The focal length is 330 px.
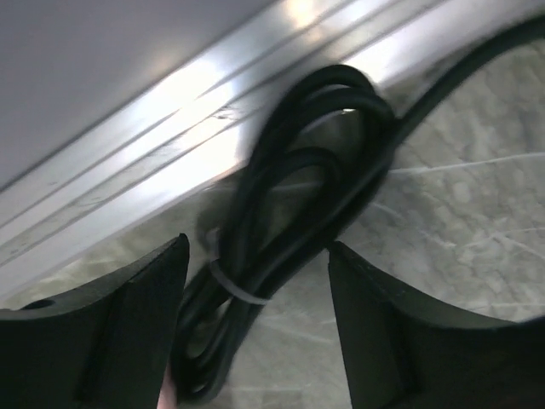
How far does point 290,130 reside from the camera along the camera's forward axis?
0.394ft

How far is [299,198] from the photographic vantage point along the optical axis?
0.15 meters

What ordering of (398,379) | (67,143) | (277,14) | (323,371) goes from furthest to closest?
(323,371), (67,143), (277,14), (398,379)

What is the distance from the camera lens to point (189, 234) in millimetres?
163

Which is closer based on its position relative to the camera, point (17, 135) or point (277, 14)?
point (277, 14)

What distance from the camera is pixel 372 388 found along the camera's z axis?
0.275 ft

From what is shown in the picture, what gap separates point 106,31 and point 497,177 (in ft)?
0.55

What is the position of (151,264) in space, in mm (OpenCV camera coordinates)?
(-39, 19, 109)

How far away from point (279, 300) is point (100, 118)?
0.390 feet

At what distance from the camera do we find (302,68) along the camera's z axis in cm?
12.9

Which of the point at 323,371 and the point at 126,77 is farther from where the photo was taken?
the point at 323,371

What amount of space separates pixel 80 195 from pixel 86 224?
16mm

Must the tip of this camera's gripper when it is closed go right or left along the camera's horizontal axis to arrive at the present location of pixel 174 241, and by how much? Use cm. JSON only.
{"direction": "left", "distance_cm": 3.4}

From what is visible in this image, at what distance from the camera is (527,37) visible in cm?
11.5

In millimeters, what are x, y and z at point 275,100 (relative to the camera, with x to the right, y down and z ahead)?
(2, -43, 134)

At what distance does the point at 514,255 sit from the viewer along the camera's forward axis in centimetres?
15.0

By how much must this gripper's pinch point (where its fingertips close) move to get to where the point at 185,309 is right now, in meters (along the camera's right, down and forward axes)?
(-0.035, 0.031, 0.009)

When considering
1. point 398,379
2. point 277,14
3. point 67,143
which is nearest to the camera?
point 398,379

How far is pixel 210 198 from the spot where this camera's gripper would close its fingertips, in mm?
31

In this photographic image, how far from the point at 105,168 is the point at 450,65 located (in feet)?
0.49

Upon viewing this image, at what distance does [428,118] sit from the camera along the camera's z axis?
0.13 m

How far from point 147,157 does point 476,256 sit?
0.16 meters

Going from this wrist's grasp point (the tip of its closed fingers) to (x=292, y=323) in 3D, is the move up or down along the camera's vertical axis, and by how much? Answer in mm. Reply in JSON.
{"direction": "down", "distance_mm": 44}

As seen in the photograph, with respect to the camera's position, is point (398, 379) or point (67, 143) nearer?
point (398, 379)

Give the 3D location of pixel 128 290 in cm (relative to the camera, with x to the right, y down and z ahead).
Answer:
(-3.8, 2.2, 8.8)

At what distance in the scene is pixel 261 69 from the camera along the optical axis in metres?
0.13

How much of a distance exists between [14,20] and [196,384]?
17.1 centimetres
